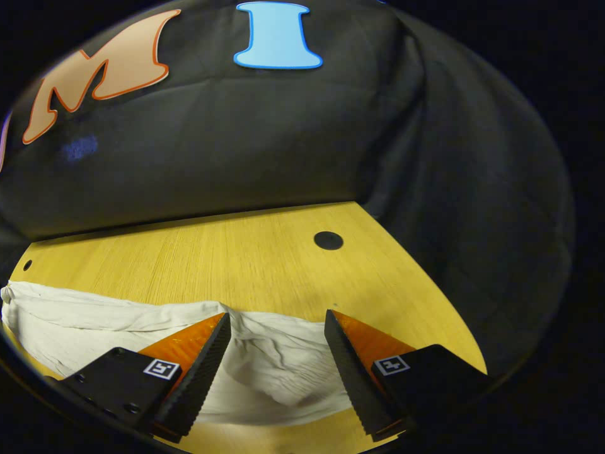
closer one? point x=389, y=147 / point x=319, y=123
Answer: point x=319, y=123
Point x=154, y=305 and point x=123, y=223: which one is nearer to the camera?
Answer: point x=154, y=305
Which is nearer to the camera, would you say: point x=224, y=328 or point x=401, y=186?
Answer: point x=224, y=328
